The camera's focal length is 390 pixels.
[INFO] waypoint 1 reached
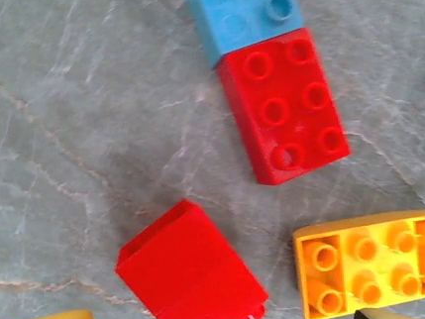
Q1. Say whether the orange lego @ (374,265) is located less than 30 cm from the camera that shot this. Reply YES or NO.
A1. YES

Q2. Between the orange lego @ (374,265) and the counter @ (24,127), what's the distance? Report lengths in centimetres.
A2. 13.6 cm

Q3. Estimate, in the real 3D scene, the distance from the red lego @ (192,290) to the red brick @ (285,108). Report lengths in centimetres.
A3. 6.7 cm

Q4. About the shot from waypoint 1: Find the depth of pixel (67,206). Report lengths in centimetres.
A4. 14.0 cm

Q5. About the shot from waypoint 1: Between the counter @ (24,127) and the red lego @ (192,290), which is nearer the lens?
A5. the red lego

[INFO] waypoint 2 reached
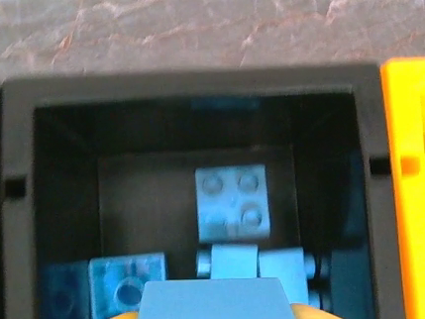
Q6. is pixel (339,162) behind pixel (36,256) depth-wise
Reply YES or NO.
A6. YES

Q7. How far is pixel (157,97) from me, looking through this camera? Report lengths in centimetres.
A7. 12.3 cm

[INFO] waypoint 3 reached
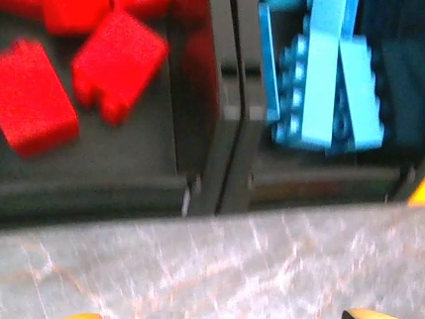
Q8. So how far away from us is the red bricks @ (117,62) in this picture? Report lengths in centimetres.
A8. 19.0 cm

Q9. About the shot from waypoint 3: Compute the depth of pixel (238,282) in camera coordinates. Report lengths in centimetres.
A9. 22.2 cm

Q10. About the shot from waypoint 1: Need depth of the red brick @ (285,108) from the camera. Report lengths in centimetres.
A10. 13.2 cm

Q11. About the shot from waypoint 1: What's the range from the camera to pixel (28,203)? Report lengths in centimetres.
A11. 13.8 cm

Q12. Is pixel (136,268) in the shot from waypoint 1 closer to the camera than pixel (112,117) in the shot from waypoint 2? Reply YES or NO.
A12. YES

